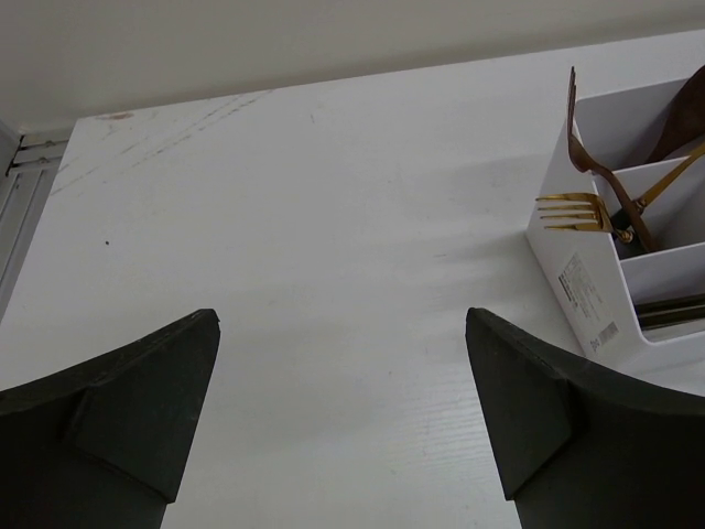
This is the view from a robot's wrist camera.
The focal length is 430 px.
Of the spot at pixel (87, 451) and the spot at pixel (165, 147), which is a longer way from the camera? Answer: The spot at pixel (165, 147).
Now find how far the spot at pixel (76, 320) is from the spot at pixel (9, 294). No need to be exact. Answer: ~0.09 m.
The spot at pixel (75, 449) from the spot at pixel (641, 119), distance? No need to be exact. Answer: ~0.35 m.
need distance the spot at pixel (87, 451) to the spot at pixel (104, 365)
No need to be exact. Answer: ~0.02 m.
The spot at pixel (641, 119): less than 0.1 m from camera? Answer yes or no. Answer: No.
